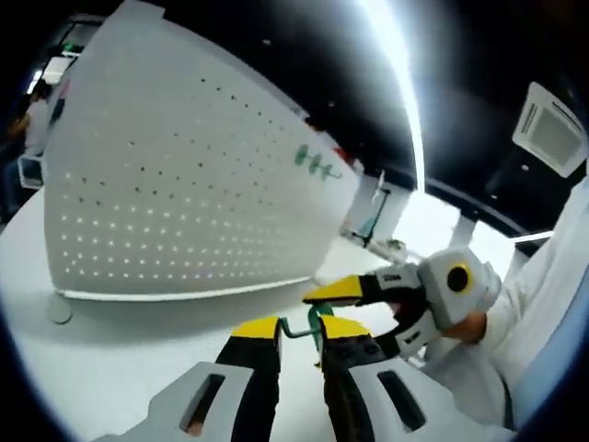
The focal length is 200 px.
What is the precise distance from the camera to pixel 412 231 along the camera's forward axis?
15.300 ft

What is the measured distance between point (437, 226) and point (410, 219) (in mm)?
821

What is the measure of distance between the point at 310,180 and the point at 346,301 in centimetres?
31.4

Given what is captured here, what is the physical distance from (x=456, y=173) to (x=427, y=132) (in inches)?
54.78

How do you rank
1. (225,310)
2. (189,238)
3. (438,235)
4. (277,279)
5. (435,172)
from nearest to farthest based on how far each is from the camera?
(189,238) < (225,310) < (277,279) < (435,172) < (438,235)

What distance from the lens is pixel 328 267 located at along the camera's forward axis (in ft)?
2.806

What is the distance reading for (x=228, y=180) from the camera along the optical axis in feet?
0.895

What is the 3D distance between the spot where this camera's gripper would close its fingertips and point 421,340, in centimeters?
12.3

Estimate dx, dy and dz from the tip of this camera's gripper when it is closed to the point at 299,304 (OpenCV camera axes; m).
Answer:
(0.007, 0.145, 0.334)

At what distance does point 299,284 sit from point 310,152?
379 mm

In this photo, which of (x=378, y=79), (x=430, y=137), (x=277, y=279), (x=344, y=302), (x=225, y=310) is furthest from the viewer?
(x=430, y=137)

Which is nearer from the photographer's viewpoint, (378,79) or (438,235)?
(378,79)

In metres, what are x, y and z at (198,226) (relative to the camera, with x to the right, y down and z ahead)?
(-0.148, 0.001, 0.265)

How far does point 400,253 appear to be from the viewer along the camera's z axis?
11.084 ft

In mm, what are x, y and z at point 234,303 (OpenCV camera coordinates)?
(-126, 155, 353)

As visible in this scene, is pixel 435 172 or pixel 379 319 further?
pixel 435 172

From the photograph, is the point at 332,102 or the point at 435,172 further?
the point at 435,172

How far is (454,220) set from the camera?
408.9 centimetres

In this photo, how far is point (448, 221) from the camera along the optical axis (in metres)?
4.182

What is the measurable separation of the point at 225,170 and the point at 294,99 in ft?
12.282

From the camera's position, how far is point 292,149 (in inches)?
13.34

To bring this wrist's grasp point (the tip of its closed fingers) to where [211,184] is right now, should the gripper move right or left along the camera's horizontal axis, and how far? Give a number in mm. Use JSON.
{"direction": "left", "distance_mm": 120}

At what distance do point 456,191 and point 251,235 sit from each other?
530.0cm

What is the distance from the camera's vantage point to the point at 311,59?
6.657 feet

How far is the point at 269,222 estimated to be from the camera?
1.243ft

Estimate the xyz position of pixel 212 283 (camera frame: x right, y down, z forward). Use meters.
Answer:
(-0.160, 0.108, 0.331)

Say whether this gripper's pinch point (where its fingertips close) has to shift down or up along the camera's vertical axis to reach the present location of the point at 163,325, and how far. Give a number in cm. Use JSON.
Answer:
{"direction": "down", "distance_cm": 9.7}
